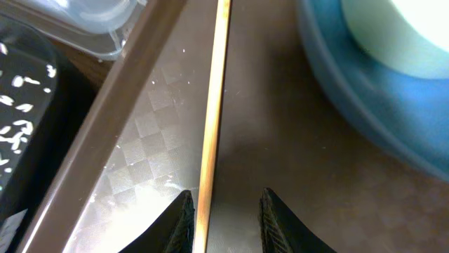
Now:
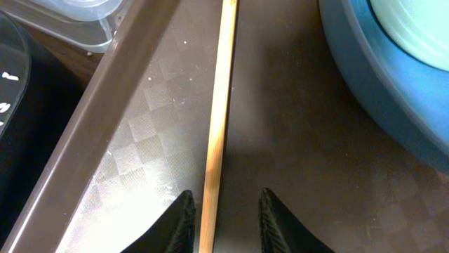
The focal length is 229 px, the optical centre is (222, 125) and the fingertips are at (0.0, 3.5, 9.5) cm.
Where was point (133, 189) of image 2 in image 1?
[138, 178]
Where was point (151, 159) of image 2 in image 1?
[155, 152]
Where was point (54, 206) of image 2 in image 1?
[71, 192]
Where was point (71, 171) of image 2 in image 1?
[86, 162]
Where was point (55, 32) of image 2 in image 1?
[71, 43]
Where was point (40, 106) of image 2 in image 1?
[62, 107]
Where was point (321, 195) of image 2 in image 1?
[303, 181]
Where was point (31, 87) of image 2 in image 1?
[58, 92]
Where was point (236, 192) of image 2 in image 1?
[229, 179]
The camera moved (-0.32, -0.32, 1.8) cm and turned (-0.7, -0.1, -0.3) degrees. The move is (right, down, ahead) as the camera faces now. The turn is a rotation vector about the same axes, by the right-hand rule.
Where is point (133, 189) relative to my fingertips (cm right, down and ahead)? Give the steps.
Match in image 1: (138, 178)
Lens distortion: small
Corrected for the turn = (138, 178) rotated by (0.7, 0.1, 0.3) degrees = (138, 175)
Parallax in y = 175 − 189 = -14 px
Pixels from centre = 175 − 125 = 50 px
Depth = (focal length × move down − pixels from centre × move ahead) / parallax = (229 × (-0.32) − 50 × 1.8) / (-14) = (-73.28 − 90) / (-14) = -163.28 / (-14) = 11.7 cm
Right of the camera = (x − centre x) × depth / focal length = (133 − 222) × 11.7 / 229 = -4.5 cm
Down from the camera = (y − centre y) × depth / focal length = (189 − 125) × 11.7 / 229 = 3.3 cm
Offset = (right, down, depth) − fingertips = (-4.5, 3.3, 11.7) − (0.0, 3.5, 9.5) = (-4.5, -0.2, 2.2) cm
Is that point where the fingertips would close? no
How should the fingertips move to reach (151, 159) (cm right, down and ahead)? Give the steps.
Match in image 1: (155, 152)
Lens distortion: small
Corrected for the turn = (155, 152) rotated by (0.7, 0.1, 0.3) degrees = (155, 149)
Parallax in y = 149 − 159 = -10 px
Pixels from centre = 149 − 125 = 24 px
Depth = (focal length × move down − pixels from centre × move ahead) / parallax = (229 × (-0.32) − 24 × 1.8) / (-10) = (-73.28 − 43.2) / (-10) = -116.48 / (-10) = 11.6 cm
Right of the camera = (x − centre x) × depth / focal length = (151 − 222) × 11.6 / 229 = -3.6 cm
Down from the camera = (y − centre y) × depth / focal length = (159 − 125) × 11.6 / 229 = 1.7 cm
Offset = (right, down, depth) − fingertips = (-3.6, 1.7, 11.6) − (0.0, 3.5, 9.5) = (-3.6, -1.8, 2.1) cm
Is that point where the fingertips would close? no
